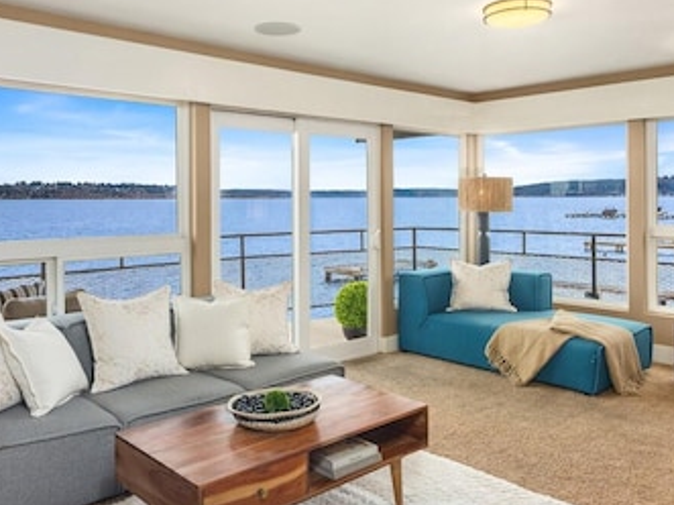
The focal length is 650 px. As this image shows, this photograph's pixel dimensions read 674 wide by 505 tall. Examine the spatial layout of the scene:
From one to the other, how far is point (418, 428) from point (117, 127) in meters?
2.78

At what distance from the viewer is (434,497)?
2984mm

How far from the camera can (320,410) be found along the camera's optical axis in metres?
2.84

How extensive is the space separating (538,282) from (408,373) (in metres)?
1.57

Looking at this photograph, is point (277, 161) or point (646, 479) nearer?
point (646, 479)

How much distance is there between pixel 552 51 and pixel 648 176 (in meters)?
1.61

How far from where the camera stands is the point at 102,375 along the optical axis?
3.28 meters

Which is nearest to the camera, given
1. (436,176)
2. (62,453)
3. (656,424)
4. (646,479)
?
(62,453)

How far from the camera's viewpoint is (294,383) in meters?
3.59

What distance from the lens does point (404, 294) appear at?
599cm

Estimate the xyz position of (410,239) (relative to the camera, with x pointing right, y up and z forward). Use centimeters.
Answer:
(72, 13, 649)

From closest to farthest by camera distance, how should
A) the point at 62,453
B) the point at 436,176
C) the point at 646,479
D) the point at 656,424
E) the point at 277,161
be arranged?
1. the point at 62,453
2. the point at 646,479
3. the point at 656,424
4. the point at 277,161
5. the point at 436,176

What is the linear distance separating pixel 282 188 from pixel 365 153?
3.35 feet

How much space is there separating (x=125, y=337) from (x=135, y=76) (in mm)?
1725

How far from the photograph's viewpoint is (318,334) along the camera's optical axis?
5681mm

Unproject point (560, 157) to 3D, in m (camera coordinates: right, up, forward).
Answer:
(2.20, 0.93, 6.54)

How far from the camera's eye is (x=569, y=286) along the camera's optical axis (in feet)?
21.3

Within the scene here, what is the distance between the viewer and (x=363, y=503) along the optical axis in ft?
9.57

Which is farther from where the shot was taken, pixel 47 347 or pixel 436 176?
pixel 436 176

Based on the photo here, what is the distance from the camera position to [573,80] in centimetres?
600

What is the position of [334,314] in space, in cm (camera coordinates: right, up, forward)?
(-2, -55, 579)

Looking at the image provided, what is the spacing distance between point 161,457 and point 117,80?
2579 millimetres

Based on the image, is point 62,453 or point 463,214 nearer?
point 62,453
